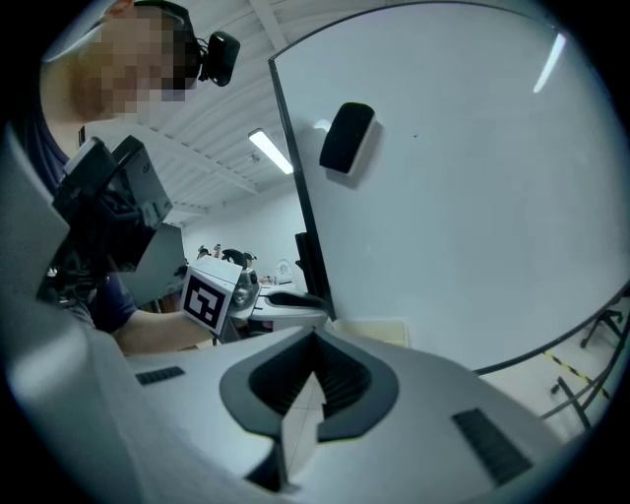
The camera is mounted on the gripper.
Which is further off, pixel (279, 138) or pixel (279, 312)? pixel (279, 138)
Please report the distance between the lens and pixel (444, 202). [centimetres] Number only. 16
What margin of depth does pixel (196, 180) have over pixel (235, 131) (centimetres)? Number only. 70
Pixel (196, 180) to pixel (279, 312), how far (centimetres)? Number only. 341
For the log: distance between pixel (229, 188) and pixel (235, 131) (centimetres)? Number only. 173
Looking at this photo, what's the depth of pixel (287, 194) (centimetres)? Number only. 323
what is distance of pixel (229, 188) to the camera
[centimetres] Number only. 307
